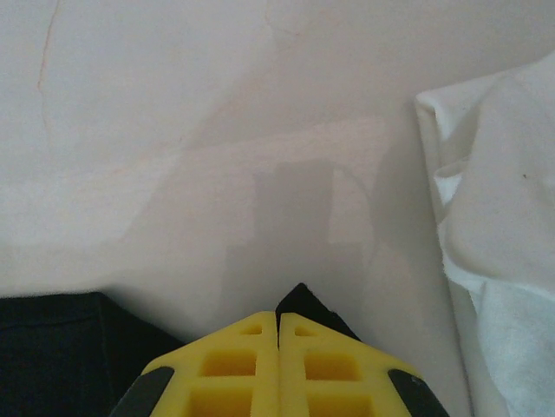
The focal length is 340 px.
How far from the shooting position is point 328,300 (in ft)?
0.42

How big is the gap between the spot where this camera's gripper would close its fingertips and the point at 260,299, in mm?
36

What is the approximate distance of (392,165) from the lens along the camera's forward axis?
0.408ft

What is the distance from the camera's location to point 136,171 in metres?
0.13

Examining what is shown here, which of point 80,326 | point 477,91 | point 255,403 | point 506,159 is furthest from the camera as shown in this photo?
point 80,326

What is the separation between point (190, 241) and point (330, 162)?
6.0 centimetres

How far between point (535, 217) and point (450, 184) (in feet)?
0.10

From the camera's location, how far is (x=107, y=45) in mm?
127

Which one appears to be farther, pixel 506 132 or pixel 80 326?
pixel 80 326

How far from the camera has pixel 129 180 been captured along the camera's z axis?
12.9 centimetres

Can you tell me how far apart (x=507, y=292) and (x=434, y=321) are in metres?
0.04

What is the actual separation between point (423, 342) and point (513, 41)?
0.373 ft

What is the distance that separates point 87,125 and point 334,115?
0.09m

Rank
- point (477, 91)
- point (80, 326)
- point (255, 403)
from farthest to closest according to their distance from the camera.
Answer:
1. point (80, 326)
2. point (477, 91)
3. point (255, 403)

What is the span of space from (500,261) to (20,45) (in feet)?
0.57

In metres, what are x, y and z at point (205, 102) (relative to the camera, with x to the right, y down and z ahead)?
(-0.026, -0.040, 0.127)

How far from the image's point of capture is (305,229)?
12.7 cm

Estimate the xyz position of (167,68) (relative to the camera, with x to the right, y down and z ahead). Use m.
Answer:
(-0.040, -0.052, 0.127)

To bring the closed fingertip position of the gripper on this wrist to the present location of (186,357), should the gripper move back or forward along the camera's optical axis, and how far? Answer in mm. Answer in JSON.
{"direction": "back", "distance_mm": 27}

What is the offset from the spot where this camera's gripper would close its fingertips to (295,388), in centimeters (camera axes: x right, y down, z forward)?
(0.2, -0.3, -3.6)

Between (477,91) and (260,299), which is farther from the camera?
(260,299)

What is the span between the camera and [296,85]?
12.5cm

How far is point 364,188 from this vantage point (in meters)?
0.12

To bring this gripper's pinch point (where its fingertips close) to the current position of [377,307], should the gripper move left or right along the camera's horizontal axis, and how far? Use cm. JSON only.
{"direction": "right", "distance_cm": 3.7}

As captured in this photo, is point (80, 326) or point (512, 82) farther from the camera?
point (80, 326)

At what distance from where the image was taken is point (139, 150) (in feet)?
0.42

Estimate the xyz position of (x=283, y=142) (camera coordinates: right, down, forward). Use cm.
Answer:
(0.3, -2.4, 12.6)
